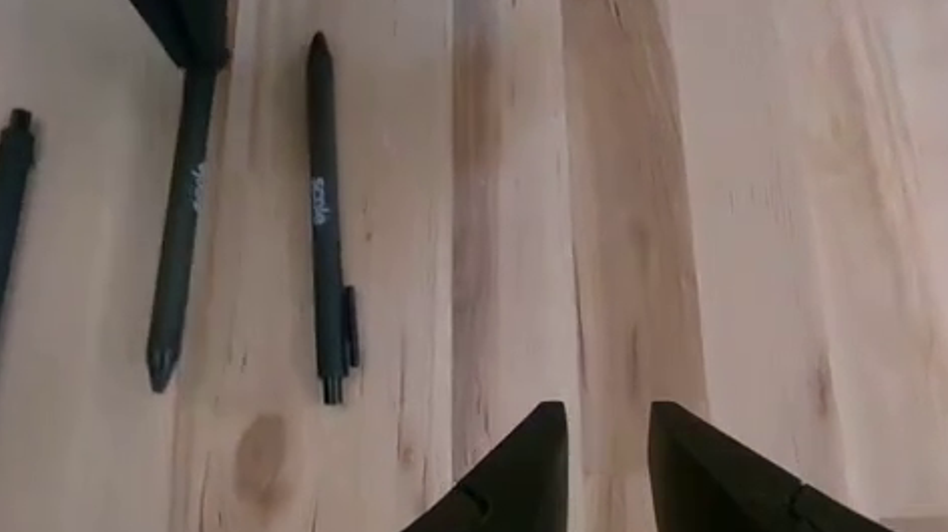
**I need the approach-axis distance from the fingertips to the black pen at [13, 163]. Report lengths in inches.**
6.1 in

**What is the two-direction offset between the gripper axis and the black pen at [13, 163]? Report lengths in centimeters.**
22.0 cm to the left, then 2.4 cm up

